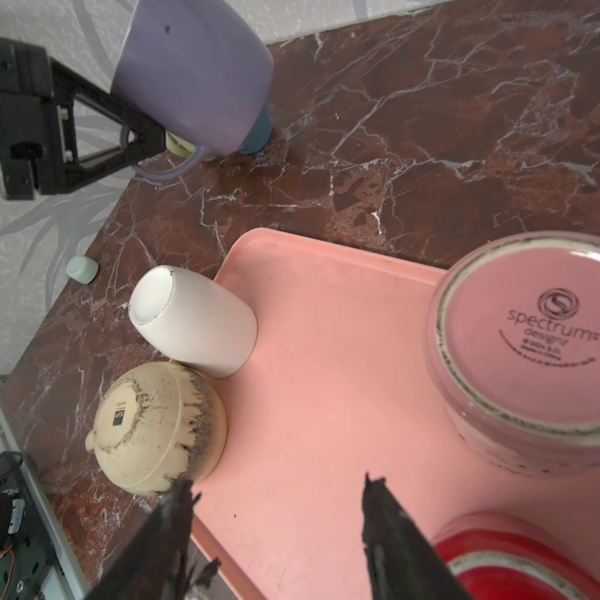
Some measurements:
**Question:** Which sideways direction, right or left, would bring the gripper nearer to the white cup as the camera sees it?
A: right
B: left
**Answer:** B

**Question:** If you ran a tape measure from the lens to each object, which of the pink mug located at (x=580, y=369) or the white cup would give the smaller reading?
A: the white cup
B: the pink mug
**Answer:** B

**Question:** If the image's left-right axis were reversed, which side of the pink mug would the white cup be on: right or left?
A: right
B: left
**Answer:** A

**Question:** Should the camera pan left to bring the pink mug to the centre of the shot?
A: no
B: yes
**Answer:** A

**Question:** First claim: the pink mug is closer to the camera than the white cup. Second claim: the white cup is closer to the camera than the pink mug. Which should be accepted, the second claim or the first claim?
A: the first claim
B: the second claim
**Answer:** A

